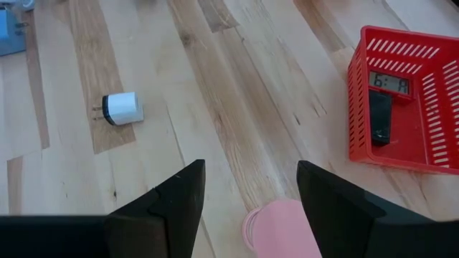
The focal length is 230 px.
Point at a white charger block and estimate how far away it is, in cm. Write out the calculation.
Pixel: (122, 107)
Edge pixels: (103, 111), (140, 106)
Size in pixels = √((140 - 103)² + (111 - 106)²) = 37 px
True size ≈ 3.7 cm
Depth = focal length × true size / size in pixels = 230 × 3.7 / 37 = 23.0 cm
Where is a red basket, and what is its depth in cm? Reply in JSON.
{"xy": [405, 100], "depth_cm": 27.3}
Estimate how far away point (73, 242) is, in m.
0.036
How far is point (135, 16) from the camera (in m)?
0.325
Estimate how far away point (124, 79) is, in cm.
28.7
